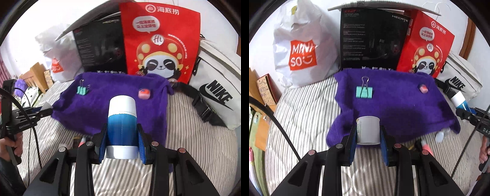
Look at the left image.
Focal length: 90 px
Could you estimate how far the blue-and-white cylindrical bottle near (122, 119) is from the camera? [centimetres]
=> 9.7 centimetres.
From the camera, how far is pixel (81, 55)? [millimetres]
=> 334 millimetres.
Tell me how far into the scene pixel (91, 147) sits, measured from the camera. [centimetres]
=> 7.0 centimetres.
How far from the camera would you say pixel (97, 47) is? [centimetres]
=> 29.0 centimetres.
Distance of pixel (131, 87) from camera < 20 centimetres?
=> No.
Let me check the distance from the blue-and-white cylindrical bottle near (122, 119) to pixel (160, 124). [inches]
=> 4.7 inches.
